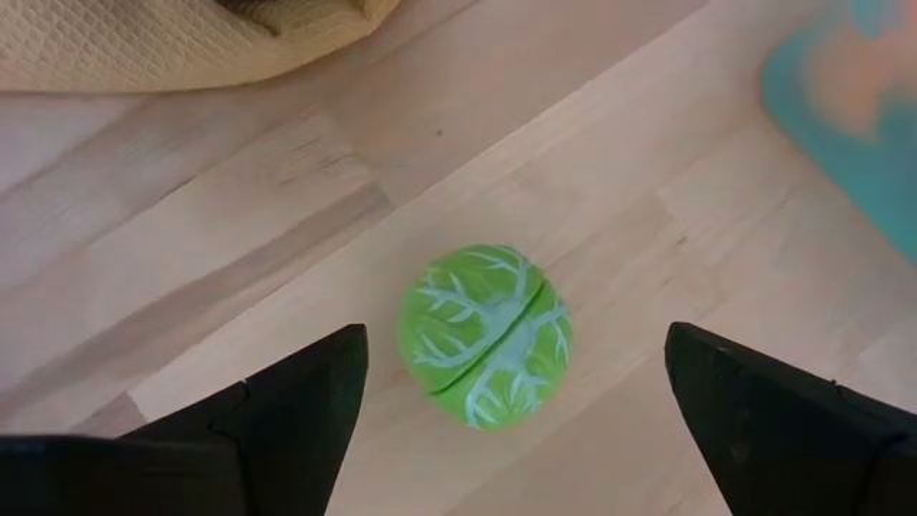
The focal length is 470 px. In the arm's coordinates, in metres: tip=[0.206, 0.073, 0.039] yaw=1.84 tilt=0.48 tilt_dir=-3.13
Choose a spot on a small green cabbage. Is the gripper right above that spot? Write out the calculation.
Small green cabbage: at (485, 336)
Where the gripper would land: (499, 342)
Error right in the picture ≈ -0.004 m
Error up in the picture ≈ 0.001 m
Picture right, in the arm's axes = (cos(yaw), sin(yaw)) = (cos(1.84), sin(1.84)) = (-0.266, 0.964)
Picture up, in the arm's axes = (-sin(yaw), cos(yaw)) = (-0.964, -0.266)
Move = error right · picture right + error up · picture up = -0.004 · (-0.266, 0.964) + 0.001 · (-0.964, -0.266) = (0.000, -0.004) m
Target = tip + move = (0.206, 0.073) + (0.000, -0.004) = (0.206, 0.069) m
Length of the move = √(0.000² + (-0.004)²) = 0.004 m
Lined up (within 0.02 m)? 0.004 < 0.02, so yes
